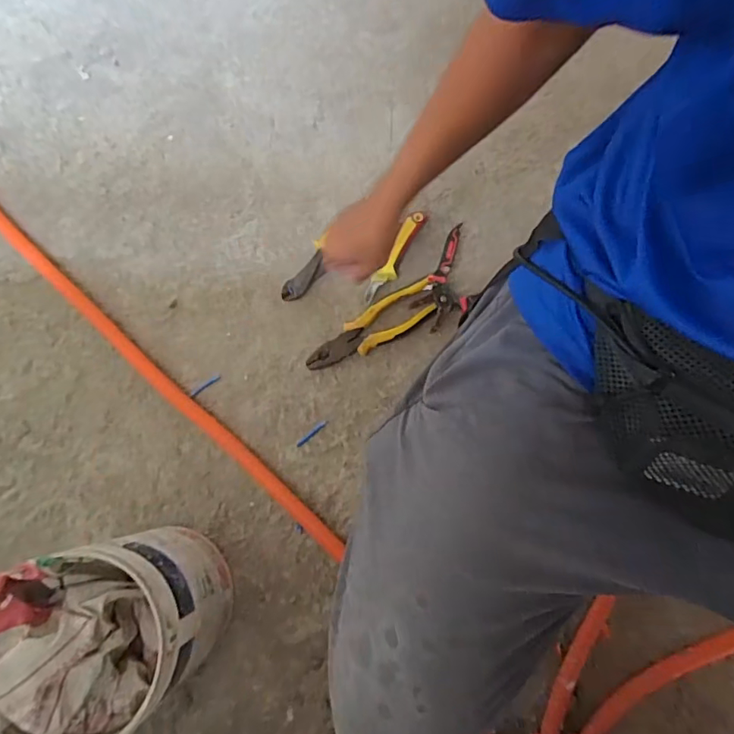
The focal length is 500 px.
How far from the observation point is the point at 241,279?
73.6cm

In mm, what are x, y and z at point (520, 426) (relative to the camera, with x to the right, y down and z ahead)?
(116, 43, 380)

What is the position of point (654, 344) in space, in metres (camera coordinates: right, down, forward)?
(0.192, -0.016, 0.330)

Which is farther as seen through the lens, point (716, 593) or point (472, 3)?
point (472, 3)

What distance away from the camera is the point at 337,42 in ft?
2.733

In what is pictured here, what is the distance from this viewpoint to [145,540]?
56.3 cm

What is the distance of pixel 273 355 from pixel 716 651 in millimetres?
647

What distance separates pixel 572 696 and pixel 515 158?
729 millimetres

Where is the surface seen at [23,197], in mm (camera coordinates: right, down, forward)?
(-528, -265, 768)

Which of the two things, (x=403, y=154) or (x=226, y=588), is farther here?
(x=226, y=588)

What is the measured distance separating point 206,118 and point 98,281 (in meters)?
0.310

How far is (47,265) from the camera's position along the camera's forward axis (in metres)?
0.743

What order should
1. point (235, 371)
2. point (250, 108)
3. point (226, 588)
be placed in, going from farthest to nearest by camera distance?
point (250, 108) > point (235, 371) > point (226, 588)

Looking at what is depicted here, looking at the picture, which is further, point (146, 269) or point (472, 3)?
point (472, 3)

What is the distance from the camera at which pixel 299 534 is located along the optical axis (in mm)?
671

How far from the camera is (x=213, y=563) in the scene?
0.616 m

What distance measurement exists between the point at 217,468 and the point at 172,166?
0.473 meters

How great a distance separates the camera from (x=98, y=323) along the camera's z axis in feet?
2.389

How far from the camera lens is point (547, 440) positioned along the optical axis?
37.7 centimetres

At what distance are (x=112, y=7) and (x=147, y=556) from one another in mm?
911

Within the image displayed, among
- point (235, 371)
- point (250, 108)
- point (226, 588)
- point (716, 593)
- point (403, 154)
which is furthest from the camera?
point (250, 108)

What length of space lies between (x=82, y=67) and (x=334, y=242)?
617 mm

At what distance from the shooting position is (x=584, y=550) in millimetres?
368
